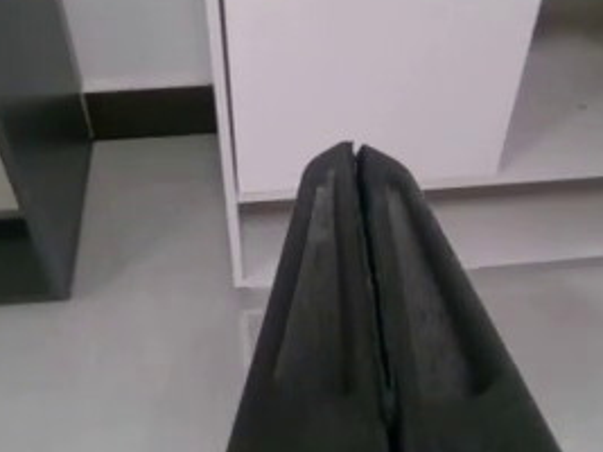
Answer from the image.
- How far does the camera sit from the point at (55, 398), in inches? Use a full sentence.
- Relative to the camera, the point at (55, 398) sits at a depth of 26.6in.
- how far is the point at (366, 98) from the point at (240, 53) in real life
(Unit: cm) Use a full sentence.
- The direct distance between the point at (240, 53) and the point at (366, 98) works out to 11.2cm.
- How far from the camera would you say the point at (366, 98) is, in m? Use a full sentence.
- The camera sees the point at (366, 98) at a depth of 0.586m.
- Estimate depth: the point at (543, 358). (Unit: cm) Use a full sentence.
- In this image, the depth of the point at (543, 358) is roughly 71.0cm.
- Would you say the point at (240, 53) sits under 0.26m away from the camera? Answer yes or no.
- no
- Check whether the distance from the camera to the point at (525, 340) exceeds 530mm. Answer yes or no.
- yes
